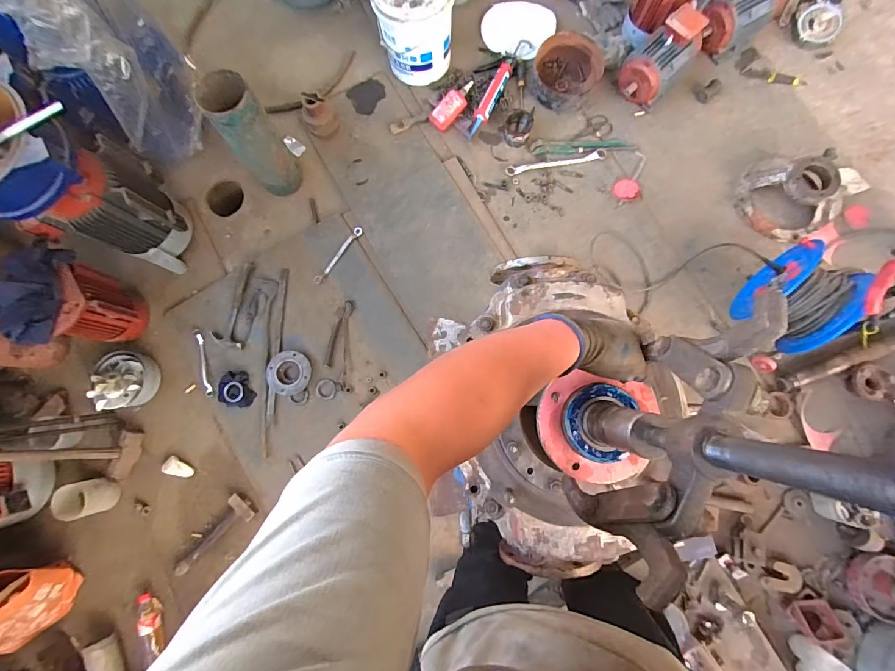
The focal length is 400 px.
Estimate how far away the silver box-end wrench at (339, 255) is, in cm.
149.3
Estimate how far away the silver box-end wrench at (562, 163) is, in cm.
154.6
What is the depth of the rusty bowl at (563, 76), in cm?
154.2
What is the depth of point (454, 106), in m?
1.532
